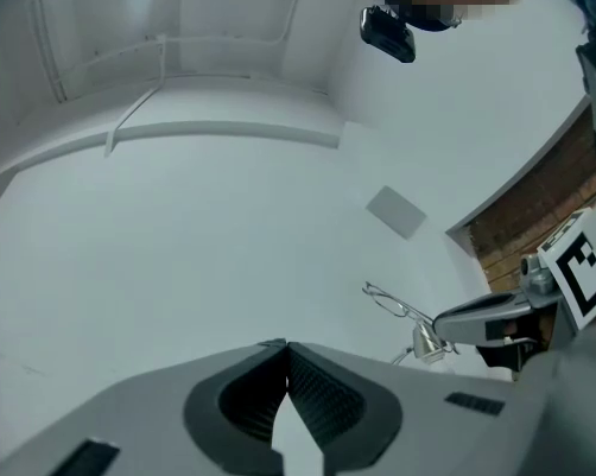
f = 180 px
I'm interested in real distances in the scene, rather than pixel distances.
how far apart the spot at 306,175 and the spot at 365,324 24.8 inches
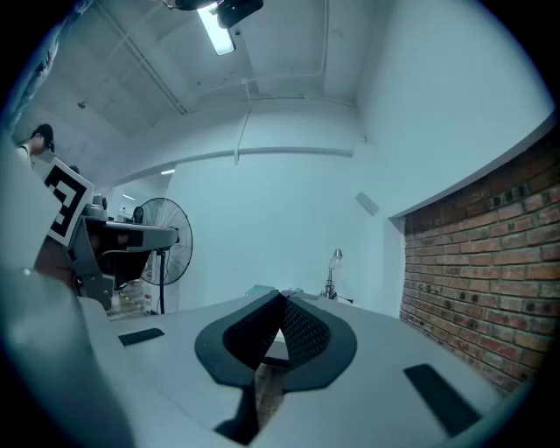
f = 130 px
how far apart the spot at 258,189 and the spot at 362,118 57.5 inches
